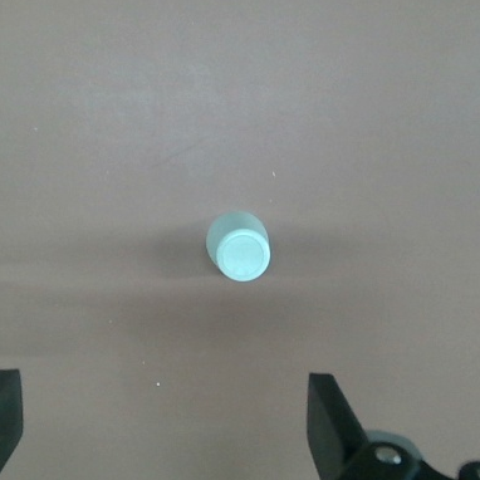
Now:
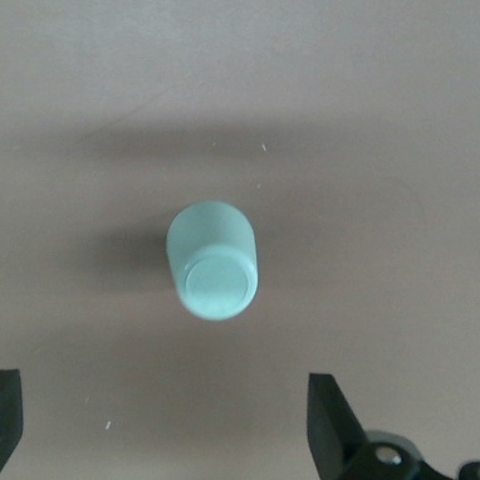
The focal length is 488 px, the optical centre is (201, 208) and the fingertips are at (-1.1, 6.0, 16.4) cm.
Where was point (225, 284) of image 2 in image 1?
[248, 254]
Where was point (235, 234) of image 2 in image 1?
[255, 225]
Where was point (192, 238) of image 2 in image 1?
[225, 227]
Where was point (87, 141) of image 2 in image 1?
[154, 168]
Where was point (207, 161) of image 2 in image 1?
[235, 182]
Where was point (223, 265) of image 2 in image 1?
[246, 242]
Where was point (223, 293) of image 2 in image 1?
[247, 260]
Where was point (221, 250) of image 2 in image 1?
[246, 233]
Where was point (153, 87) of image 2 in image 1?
[201, 133]
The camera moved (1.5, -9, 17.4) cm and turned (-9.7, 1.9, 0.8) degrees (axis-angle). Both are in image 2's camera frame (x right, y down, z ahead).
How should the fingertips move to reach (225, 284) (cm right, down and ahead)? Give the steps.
Same point in image 1: (248, 254)
Lens distortion: small
Without the rotation = (248, 254) rotated by (9.7, -1.9, -0.8) degrees = (232, 171)
Parallax in y = 171 - 284 = -113 px
Pixels from centre = 171 - 208 = -37 px
Depth = (focal length * move down - pixels from centre * move ahead) / parallax = (488 * (-9) - (-37) * 17.4) / (-113) = (-4392 - (-643.8)) / (-113) = -3748.2 / (-113) = 33.2 cm
Right of the camera = (x - centre x) * depth / focal length = (225 - 201) * 33.2 / 488 = 1.6 cm
Down from the camera = (y - centre y) * depth / focal length = (284 - 208) * 33.2 / 488 = 5.2 cm
From the fingertips = (right, down, depth) - fingertips = (1.6, 5.2, 33.2) - (-1.1, 6.0, 16.4) = (2.7, -0.8, 16.8) cm
Between the fingers? no
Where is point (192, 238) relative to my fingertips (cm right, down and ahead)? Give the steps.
Same point in image 1: (225, 227)
Lens distortion: small
Without the rotation = (225, 227) rotated by (9.7, -1.9, -0.8) degrees = (209, 144)
Parallax in y = 144 - 238 = -94 px
Pixels from centre = 144 - 208 = -64 px
Depth = (focal length * move down - pixels from centre * move ahead) / parallax = (488 * (-9) - (-64) * 17.4) / (-94) = (-4392 - (-1113.6)) / (-94) = -3278.4 / (-94) = 34.9 cm
Right of the camera = (x - centre x) * depth / focal length = (192 - 201) * 34.9 / 488 = -0.6 cm
Down from the camera = (y - centre y) * depth / focal length = (238 - 208) * 34.9 / 488 = 2.1 cm
From the fingertips = (right, down, depth) - fingertips = (-0.6, 2.1, 34.9) - (-1.1, 6.0, 16.4) = (0.5, -3.9, 18.5) cm
Between the fingers? no
